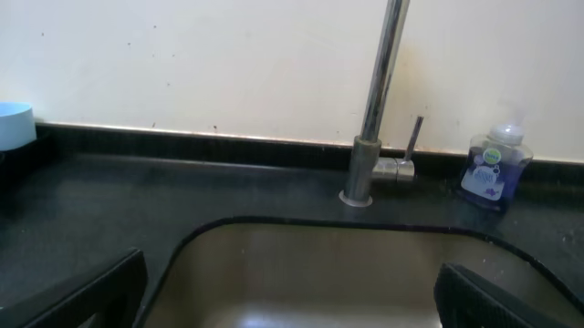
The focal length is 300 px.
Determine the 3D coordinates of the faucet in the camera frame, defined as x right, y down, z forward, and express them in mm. 106, 2, 398
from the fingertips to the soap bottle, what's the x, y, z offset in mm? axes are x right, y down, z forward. 296, -47, 324
